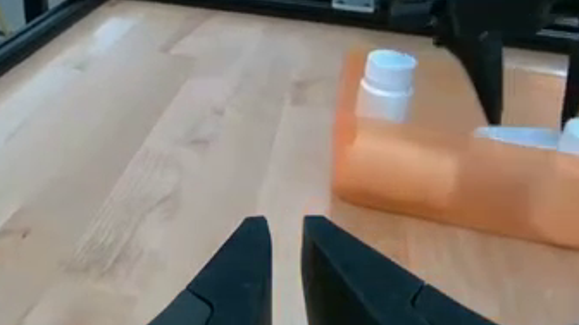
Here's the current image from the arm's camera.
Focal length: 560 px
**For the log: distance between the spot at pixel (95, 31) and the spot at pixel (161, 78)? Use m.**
The distance of the spot at pixel (95, 31) from the spot at pixel (161, 78) is about 0.140 m.

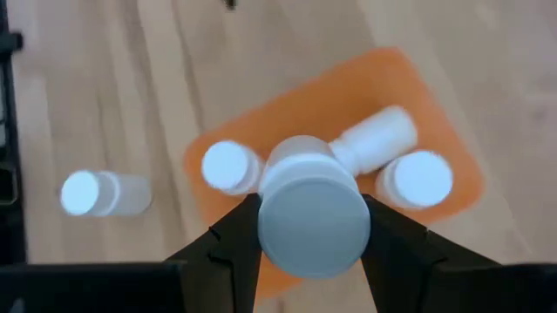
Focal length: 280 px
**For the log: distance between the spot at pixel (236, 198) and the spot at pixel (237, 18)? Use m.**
The distance of the spot at pixel (236, 198) from the spot at pixel (237, 18) is about 0.197 m.

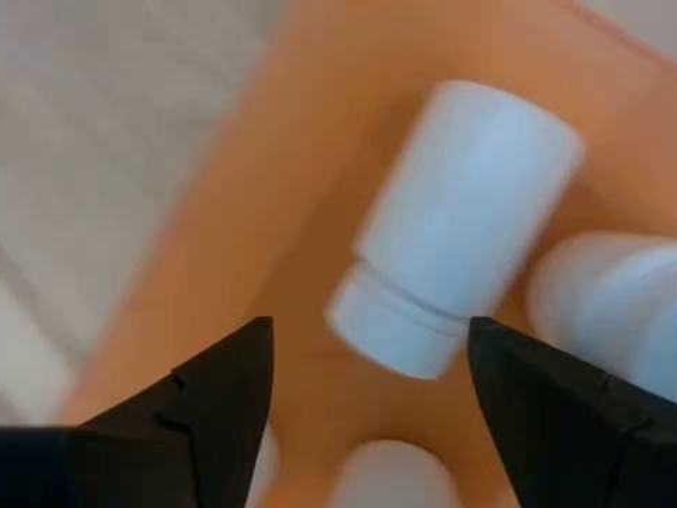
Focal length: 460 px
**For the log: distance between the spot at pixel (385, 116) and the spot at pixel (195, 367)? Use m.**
The distance of the spot at pixel (385, 116) from the spot at pixel (195, 367) is about 0.107 m.

